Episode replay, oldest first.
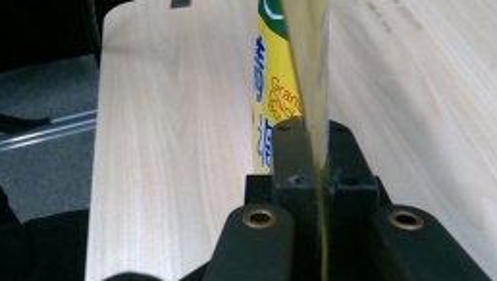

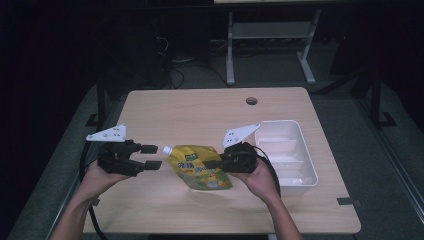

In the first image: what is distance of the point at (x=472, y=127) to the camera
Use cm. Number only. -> 28.3
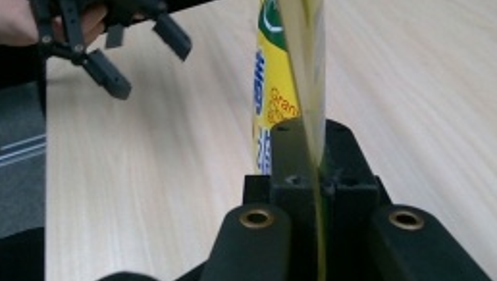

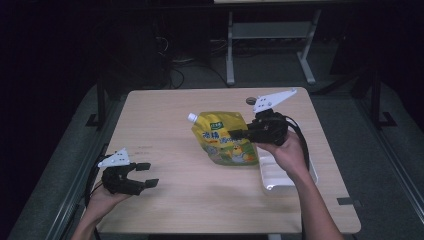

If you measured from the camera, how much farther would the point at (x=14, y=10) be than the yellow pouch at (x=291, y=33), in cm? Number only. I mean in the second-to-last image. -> 31.0
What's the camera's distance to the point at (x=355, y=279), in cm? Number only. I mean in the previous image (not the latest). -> 8.1
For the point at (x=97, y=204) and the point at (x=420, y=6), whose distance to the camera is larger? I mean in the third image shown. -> point at (x=420, y=6)
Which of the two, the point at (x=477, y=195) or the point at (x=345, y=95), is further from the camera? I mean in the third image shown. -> point at (x=345, y=95)
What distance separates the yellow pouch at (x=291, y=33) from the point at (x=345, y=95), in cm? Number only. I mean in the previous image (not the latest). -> 36.5
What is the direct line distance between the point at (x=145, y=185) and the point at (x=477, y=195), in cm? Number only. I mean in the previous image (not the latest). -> 28.0
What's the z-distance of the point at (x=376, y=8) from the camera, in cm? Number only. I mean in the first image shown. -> 38.2
